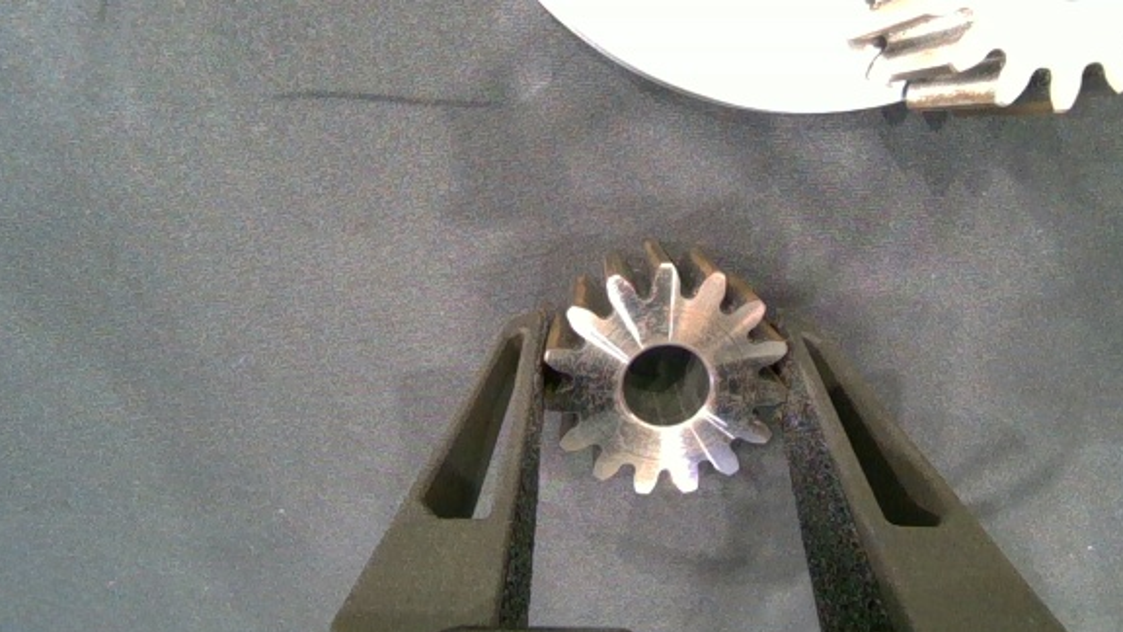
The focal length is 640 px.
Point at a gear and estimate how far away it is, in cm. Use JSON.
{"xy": [654, 381], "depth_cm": 11.9}
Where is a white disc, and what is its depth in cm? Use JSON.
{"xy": [757, 55], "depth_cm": 11.0}
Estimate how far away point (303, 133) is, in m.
0.118
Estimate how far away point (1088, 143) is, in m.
0.126
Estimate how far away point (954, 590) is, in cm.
6.9
